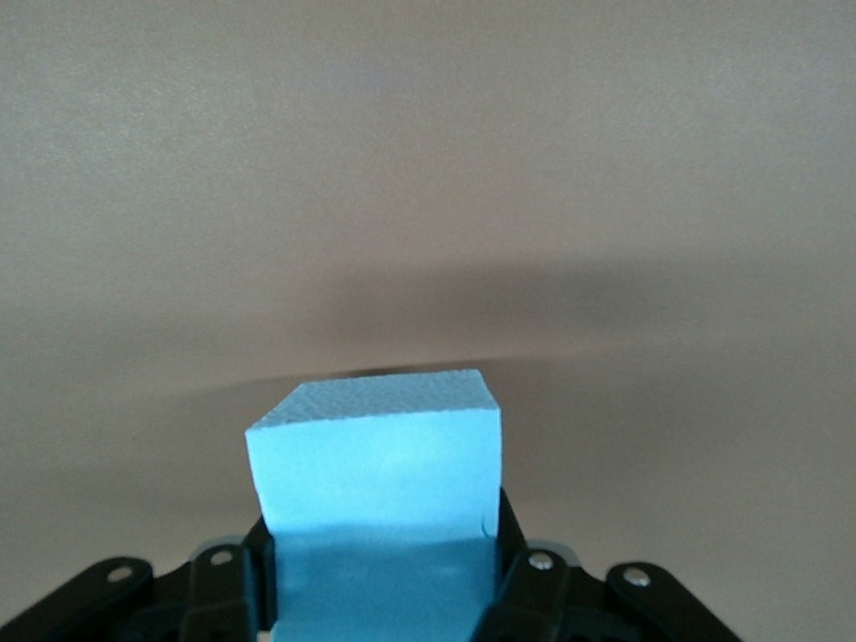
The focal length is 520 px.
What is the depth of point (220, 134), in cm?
19.0
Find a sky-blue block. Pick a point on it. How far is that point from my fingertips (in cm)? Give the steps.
Where the fingertips would meet: at (397, 511), depth ≈ 16.4 cm
Sky-blue block: at (379, 468), depth ≈ 13.8 cm
Forward = object depth - fingertip depth = 13.8 - 16.4 = -2.6 cm
Right of the fingertips ≈ -0.3 cm
Down from the fingertips ≈ -2.1 cm
Straight-line distance = √(forward² + right² + down²) = √((-2.6)² + (-0.3)² + (-2.1)²) = 3.4 cm
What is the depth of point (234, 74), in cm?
18.6
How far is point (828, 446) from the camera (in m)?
0.241
